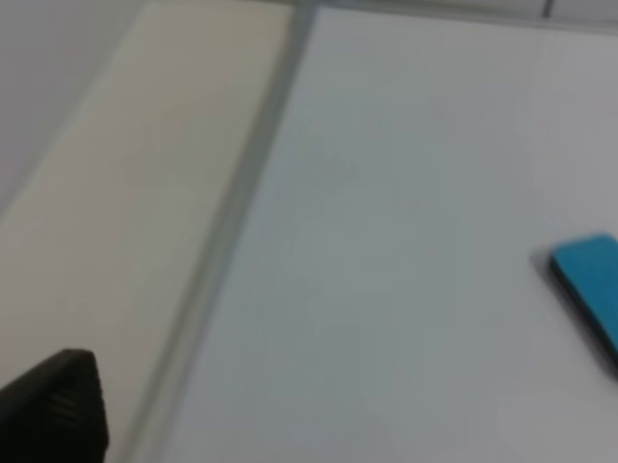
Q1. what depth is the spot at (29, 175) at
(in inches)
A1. 17.7 inches

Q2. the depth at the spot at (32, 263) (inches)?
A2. 15.6 inches

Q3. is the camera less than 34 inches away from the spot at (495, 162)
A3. yes

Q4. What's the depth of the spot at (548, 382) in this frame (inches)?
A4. 13.0 inches

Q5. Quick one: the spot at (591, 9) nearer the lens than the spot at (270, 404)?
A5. no

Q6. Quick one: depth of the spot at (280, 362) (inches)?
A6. 13.6 inches

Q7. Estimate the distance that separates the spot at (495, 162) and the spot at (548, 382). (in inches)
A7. 6.6 inches

